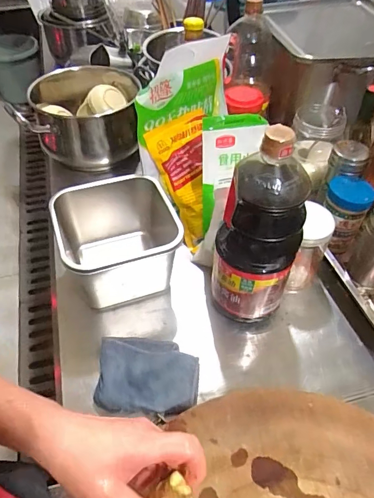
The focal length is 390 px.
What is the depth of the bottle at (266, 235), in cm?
52.2
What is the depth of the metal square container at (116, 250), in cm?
64.0
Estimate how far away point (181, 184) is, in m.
0.670
